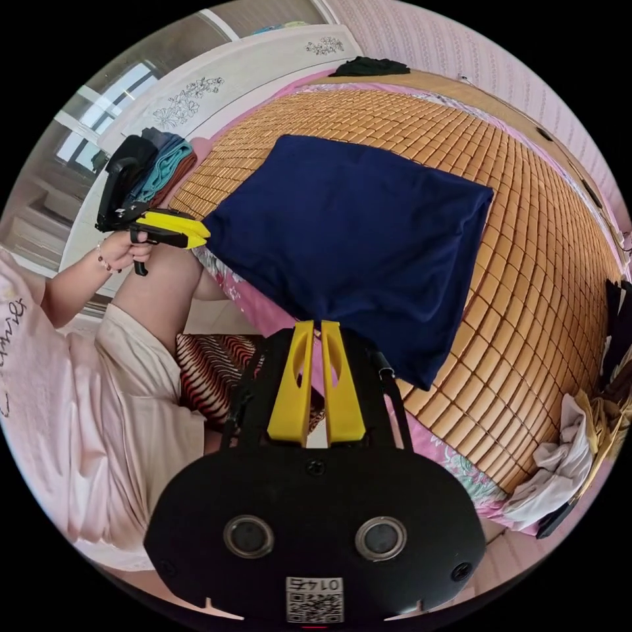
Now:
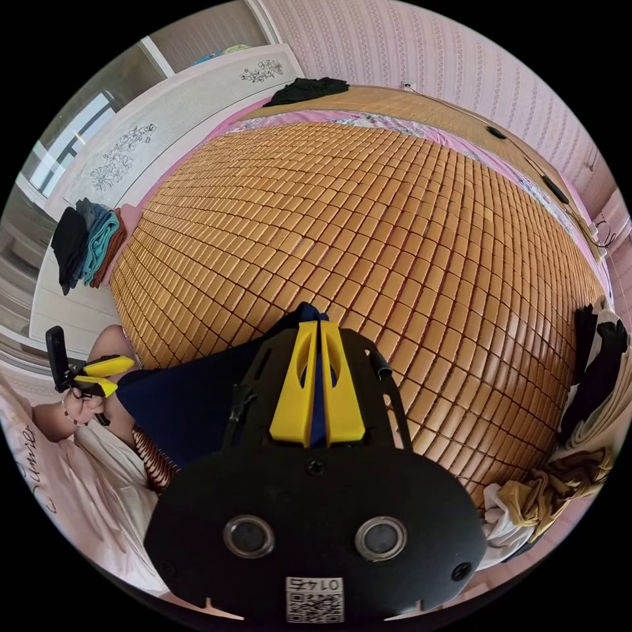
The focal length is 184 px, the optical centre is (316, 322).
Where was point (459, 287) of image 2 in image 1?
[529, 218]
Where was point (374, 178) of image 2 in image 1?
[458, 138]
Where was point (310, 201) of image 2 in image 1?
[411, 139]
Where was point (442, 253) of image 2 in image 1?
[514, 195]
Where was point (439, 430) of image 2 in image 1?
[534, 314]
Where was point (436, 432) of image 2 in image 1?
[533, 315]
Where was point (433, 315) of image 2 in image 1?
[516, 228]
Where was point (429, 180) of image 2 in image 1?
[497, 150]
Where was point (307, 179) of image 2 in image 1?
[403, 126]
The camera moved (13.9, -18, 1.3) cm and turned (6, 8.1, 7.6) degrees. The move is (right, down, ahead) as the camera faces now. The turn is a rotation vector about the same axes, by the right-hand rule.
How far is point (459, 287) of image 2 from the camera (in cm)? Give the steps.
Same point in image 1: (529, 218)
Lens distortion: too large to triangulate
Depth by eye ≈ 23.6 cm
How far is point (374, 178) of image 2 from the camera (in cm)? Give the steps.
Same point in image 1: (458, 138)
Lens distortion: too large to triangulate
Depth by eye ≈ 32.1 cm
